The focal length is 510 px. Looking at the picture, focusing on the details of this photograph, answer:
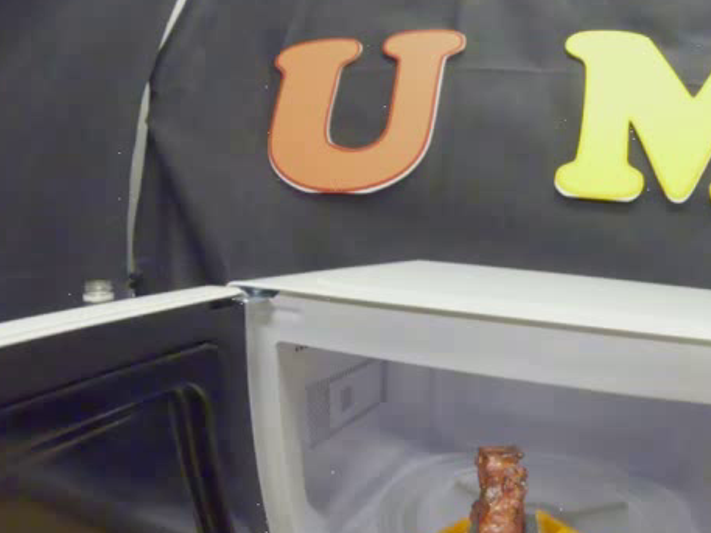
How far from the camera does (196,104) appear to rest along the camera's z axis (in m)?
0.753

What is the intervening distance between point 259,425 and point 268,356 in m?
0.047

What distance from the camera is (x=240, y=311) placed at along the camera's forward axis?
0.832ft

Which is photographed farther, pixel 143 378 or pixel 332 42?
pixel 332 42

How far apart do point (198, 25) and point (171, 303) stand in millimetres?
741

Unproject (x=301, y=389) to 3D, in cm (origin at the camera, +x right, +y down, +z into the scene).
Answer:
(-3.5, 8.1, 28.9)

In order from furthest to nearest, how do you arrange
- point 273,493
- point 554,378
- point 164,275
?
point 164,275 → point 273,493 → point 554,378

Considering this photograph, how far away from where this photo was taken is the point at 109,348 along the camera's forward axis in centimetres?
18.1

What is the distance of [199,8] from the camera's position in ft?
2.406

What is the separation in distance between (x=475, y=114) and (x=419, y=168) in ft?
0.371

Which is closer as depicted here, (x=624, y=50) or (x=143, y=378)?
(x=143, y=378)

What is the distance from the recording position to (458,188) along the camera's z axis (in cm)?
63.8

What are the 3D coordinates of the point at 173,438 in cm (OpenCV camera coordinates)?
(-9.5, 9.1, 22.3)

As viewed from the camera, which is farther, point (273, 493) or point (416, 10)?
point (416, 10)

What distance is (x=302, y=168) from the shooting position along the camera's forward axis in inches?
27.91

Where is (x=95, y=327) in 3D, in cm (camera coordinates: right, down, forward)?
(-10.2, 2.2, 17.4)

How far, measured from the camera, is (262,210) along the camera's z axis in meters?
0.736

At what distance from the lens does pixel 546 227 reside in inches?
23.28

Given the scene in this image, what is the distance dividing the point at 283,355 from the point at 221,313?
0.049m

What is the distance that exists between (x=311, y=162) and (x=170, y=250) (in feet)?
0.972

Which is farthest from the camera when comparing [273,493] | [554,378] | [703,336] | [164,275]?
[164,275]

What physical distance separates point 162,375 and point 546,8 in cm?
71.0

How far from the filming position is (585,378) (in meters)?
0.183
